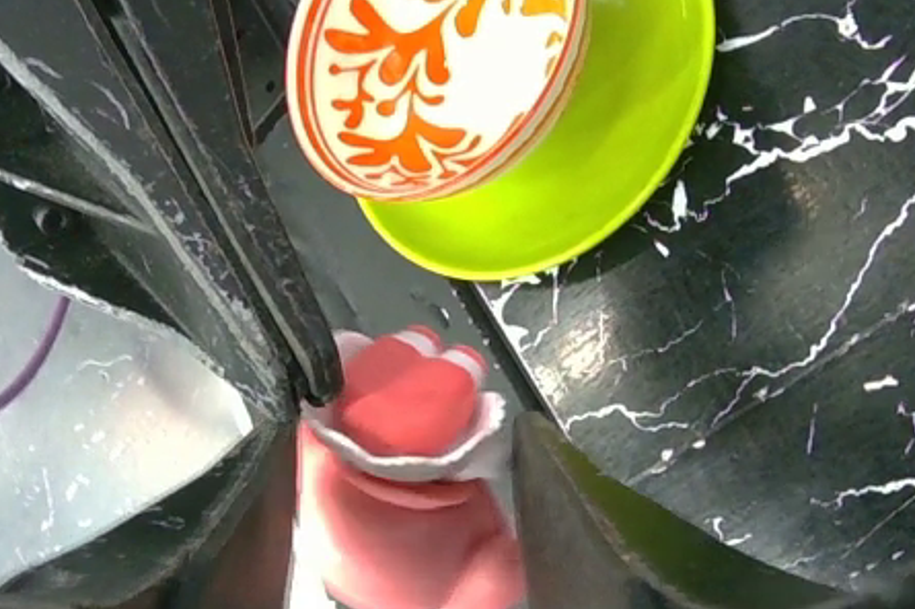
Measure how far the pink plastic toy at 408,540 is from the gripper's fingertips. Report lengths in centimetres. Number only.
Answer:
2.1
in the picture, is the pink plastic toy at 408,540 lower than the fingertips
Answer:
yes
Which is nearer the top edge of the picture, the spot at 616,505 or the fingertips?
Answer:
the fingertips
